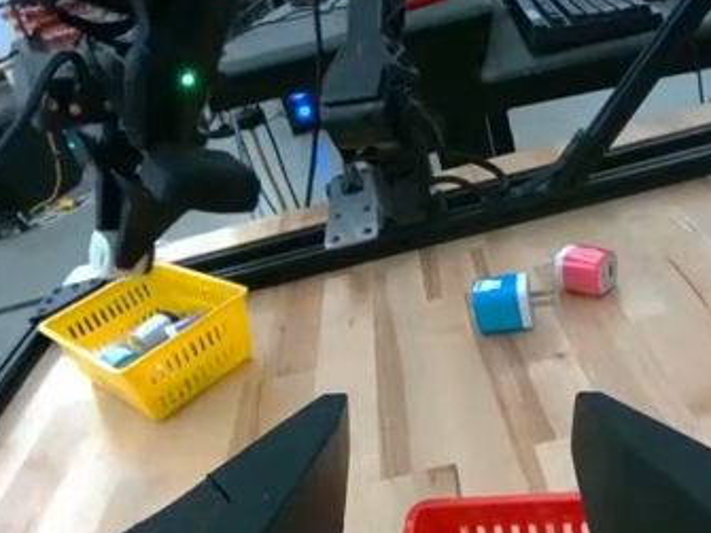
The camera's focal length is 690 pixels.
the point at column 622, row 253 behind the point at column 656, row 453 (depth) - 43 centimeters
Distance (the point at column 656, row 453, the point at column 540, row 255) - 48 centimeters
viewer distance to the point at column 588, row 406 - 10 centimeters
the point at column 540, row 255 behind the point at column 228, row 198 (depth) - 12 centimeters
